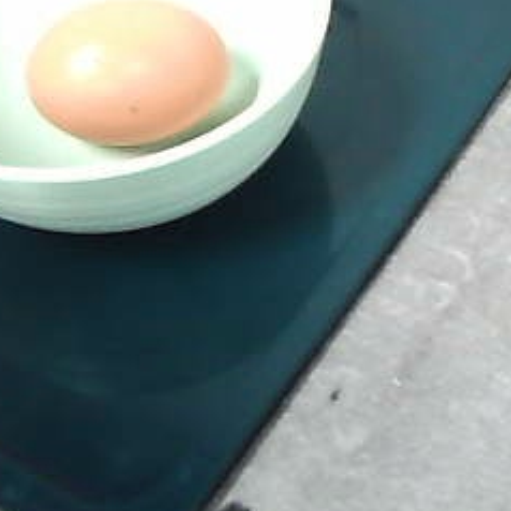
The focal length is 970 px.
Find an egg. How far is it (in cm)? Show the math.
Position in the image: (125, 71)
Edge pixels: (26, 71), (228, 71)
Size in pixels = 228 - 26 = 202 px
Physical size ≈ 5.8 cm
Distance from the camera = focal length × physical size / size in pixels = 970 × 5.8 / 202 = 27.9 cm
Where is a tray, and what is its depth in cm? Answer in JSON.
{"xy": [86, 378], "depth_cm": 26.9}
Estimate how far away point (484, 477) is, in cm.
26.2
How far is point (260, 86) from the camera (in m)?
0.302
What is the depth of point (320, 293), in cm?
28.3
